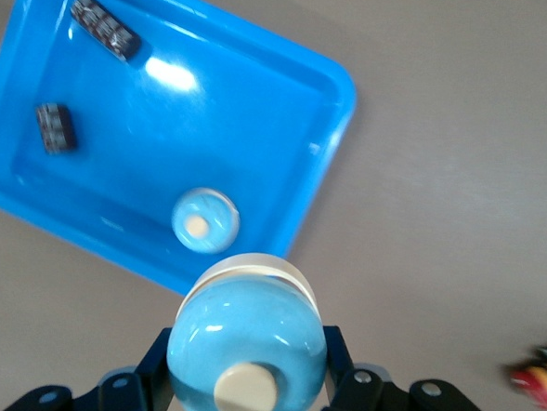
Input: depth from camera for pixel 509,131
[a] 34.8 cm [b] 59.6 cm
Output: a
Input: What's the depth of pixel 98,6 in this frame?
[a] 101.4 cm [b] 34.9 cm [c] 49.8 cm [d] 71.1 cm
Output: b
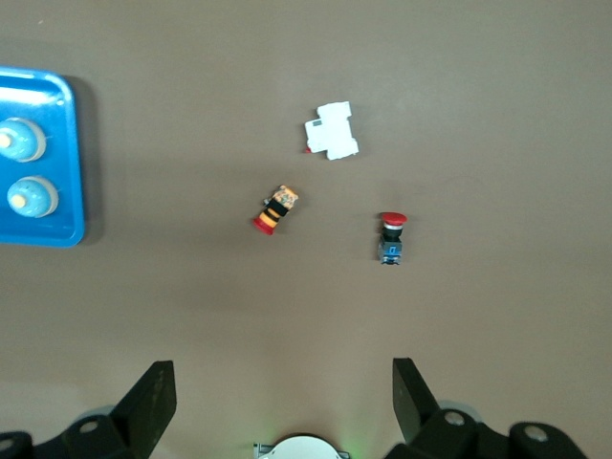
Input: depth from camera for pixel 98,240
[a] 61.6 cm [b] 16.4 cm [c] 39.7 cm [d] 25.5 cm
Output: a
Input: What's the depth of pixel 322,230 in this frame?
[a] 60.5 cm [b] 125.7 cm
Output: a
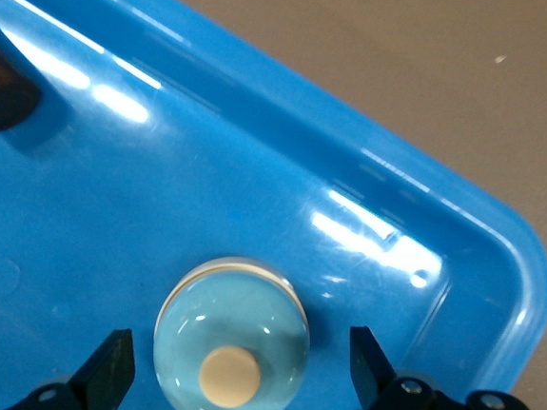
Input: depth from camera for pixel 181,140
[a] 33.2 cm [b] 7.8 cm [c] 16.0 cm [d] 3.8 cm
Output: c
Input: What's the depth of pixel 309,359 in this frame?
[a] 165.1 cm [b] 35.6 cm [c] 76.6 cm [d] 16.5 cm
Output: d
